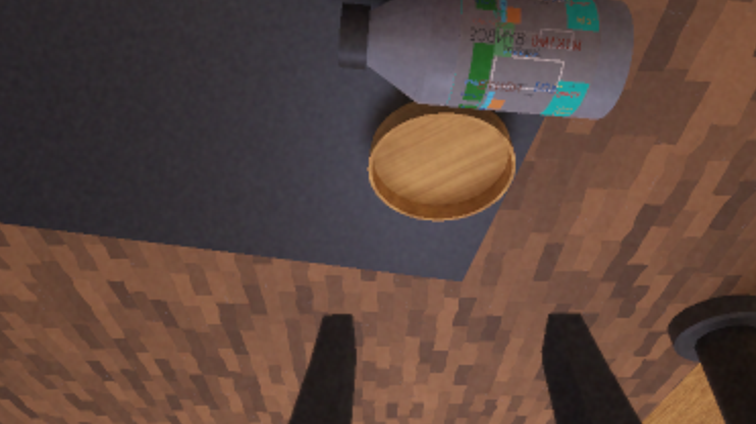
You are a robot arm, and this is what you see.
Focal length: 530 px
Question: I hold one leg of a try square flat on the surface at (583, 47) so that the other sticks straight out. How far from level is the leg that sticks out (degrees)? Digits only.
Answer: 51

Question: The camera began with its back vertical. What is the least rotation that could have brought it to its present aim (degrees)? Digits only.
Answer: 42

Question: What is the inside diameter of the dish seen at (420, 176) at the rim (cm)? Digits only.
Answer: 8.8

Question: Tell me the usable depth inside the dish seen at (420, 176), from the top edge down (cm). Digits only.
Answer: 1.3

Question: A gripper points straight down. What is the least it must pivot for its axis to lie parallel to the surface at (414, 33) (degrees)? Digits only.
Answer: 42

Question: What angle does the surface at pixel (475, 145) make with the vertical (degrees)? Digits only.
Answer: 90

